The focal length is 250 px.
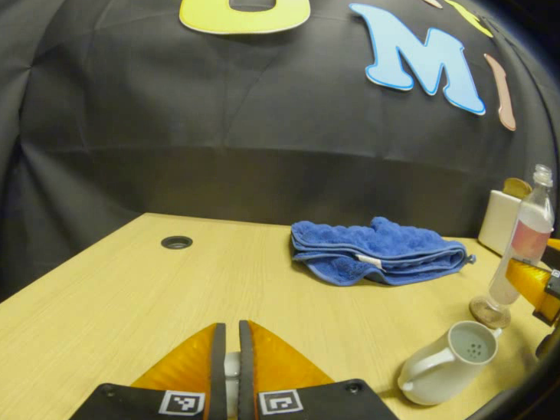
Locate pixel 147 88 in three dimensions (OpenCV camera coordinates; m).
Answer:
(-0.259, -0.295, 0.398)

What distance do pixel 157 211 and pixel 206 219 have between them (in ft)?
0.405

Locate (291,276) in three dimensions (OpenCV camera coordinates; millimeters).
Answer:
(19, 107, 341)

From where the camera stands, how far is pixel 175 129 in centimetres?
44.3

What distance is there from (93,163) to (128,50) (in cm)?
31.8

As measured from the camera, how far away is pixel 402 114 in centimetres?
45.2

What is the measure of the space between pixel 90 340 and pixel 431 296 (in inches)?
16.86

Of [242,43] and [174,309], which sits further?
[242,43]

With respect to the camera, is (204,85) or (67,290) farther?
(204,85)

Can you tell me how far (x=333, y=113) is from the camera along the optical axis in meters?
0.455

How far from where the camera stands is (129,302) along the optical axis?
0.703ft

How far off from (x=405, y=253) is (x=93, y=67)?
753mm

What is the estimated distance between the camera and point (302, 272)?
0.357 m

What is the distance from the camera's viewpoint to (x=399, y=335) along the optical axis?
0.220 metres

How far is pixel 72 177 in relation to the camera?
427mm

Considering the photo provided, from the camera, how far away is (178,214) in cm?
52.8

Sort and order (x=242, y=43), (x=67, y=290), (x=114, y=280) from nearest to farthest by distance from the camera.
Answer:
1. (x=67, y=290)
2. (x=114, y=280)
3. (x=242, y=43)
